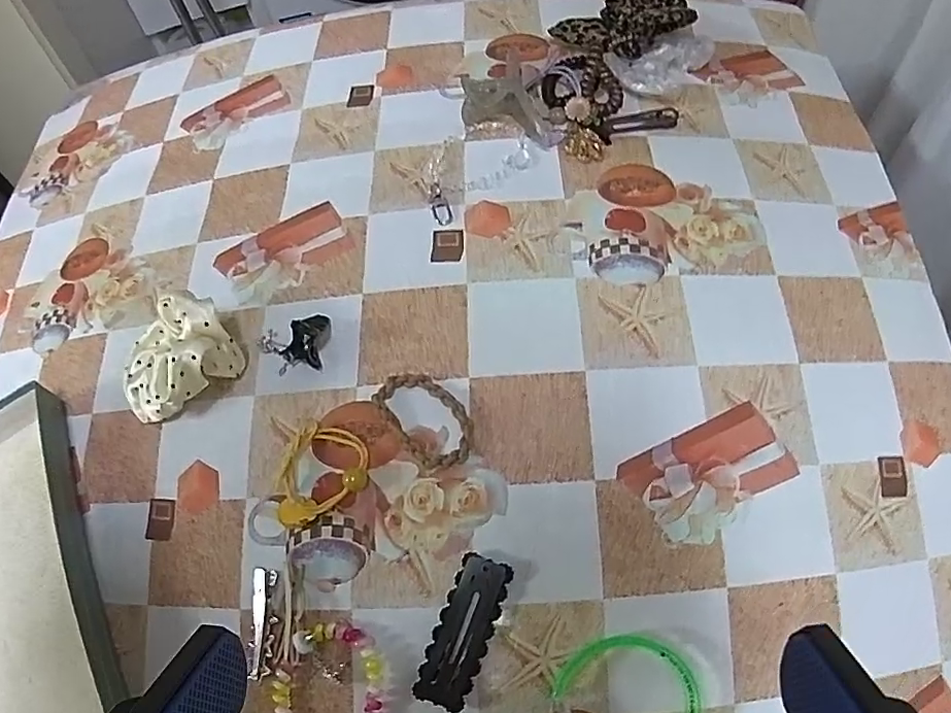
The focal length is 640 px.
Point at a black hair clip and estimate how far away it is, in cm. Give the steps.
Location: (478, 592)
Opposite edges: (435, 704), (490, 559)
Apparent size = sqrt((490 - 435)^2 + (704 - 559)^2) = 155 px
Real size: about 8.0 cm
Distance = focal length * real size / apparent size = 640 * 8.0 / 155 = 33.0 cm
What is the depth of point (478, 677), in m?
0.31
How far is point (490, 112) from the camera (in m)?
0.43
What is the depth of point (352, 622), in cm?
32.3
